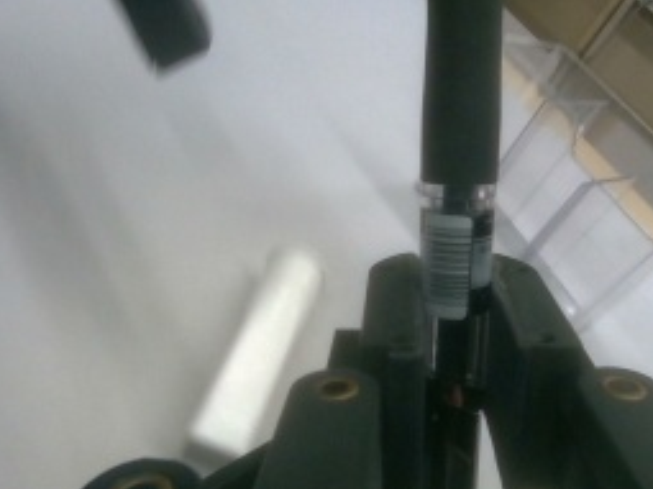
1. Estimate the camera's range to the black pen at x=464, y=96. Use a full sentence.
Seen from the camera, the black pen at x=464, y=96 lies at a depth of 8.4 centimetres.
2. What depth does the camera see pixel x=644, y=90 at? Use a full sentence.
Measured from the camera, pixel x=644, y=90 is 151.5 centimetres away.
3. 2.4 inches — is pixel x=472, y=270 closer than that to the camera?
No.
